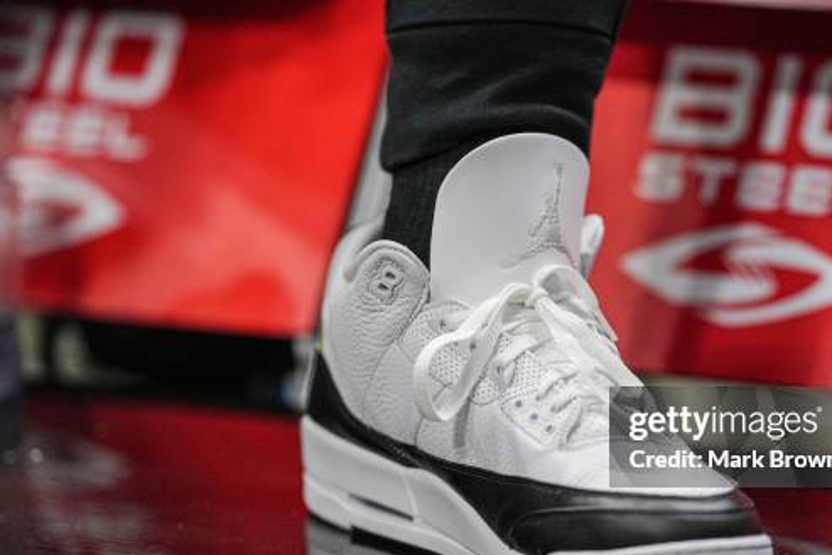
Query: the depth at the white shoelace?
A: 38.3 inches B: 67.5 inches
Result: A
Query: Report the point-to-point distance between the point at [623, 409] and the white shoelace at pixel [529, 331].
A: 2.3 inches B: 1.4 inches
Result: A
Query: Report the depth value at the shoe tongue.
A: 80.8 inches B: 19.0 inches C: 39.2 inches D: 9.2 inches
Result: C
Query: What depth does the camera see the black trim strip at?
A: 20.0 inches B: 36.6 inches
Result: B
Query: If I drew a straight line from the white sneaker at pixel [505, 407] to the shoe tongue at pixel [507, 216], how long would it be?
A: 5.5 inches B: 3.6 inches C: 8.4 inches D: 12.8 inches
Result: B
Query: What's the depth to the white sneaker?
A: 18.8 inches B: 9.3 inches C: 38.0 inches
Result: C
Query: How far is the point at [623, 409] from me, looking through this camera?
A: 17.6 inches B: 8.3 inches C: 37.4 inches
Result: C
